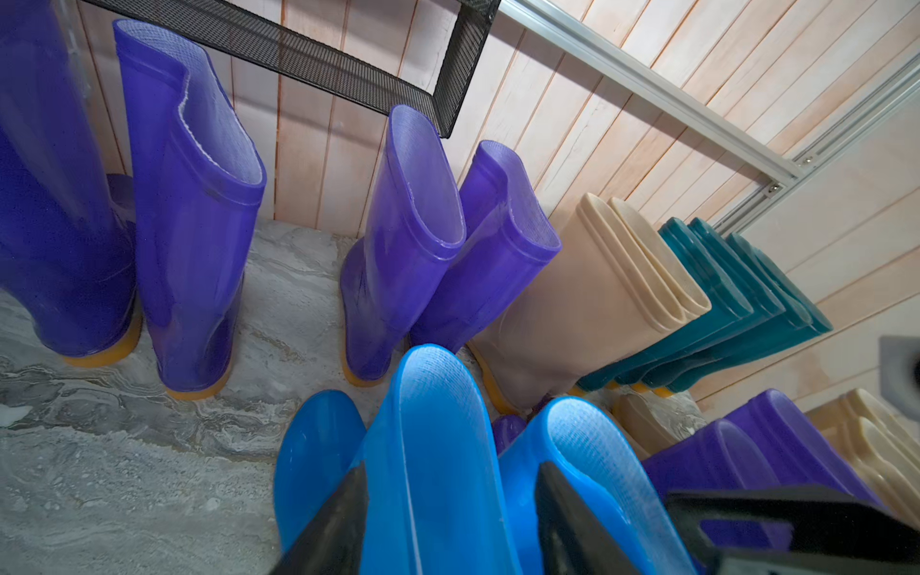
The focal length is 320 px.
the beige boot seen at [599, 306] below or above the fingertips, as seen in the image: above
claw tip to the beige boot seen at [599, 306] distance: 27 cm
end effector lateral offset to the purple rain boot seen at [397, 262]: 4 cm left
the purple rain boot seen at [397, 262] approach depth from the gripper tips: 16 cm
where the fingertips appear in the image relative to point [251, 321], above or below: below
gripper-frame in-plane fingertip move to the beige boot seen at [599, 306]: 15 cm right, 7 cm down
